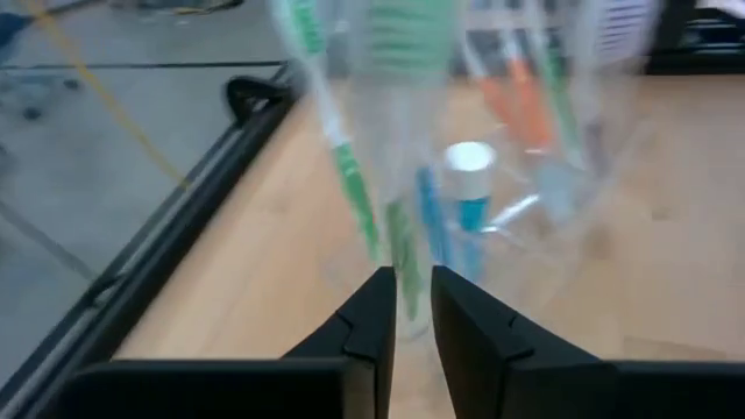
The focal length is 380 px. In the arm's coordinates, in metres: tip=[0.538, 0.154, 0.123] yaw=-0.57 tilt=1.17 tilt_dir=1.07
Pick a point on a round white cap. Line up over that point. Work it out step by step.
Round white cap: at (472, 155)
Where the gripper would land: below the image
Error right in the image: about 0.032 m
Error up in the image: about 0.081 m
Image right, in the arm's axes = (cos(yaw), sin(yaw)) = (cos(-0.57), sin(-0.57)) = (0.842, -0.540)
Image up, in the arm's axes = (-sin(yaw), cos(yaw)) = (0.540, 0.842)
Move = error right * image right + error up * image up = 0.032 * (0.842, -0.540) + 0.081 * (0.540, 0.842) = (0.071, 0.051) m
New position = tip + move = (0.538, 0.154) + (0.071, 0.051) = (0.609, 0.205) m
Length of the move = sqrt(0.071^2 + 0.051^2) = 0.087 m
Lined up before moving (within 0.02 m)? 0.087 >= 0.02, so no
